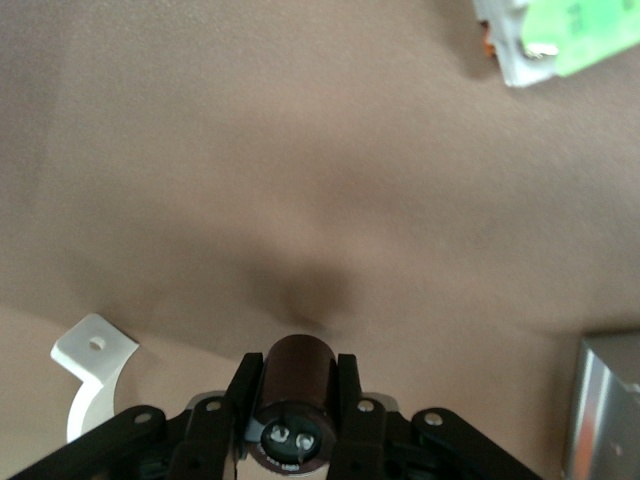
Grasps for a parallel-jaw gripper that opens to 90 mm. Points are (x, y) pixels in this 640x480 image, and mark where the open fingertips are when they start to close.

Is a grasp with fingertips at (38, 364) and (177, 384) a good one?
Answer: Yes

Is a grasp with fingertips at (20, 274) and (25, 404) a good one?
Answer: No

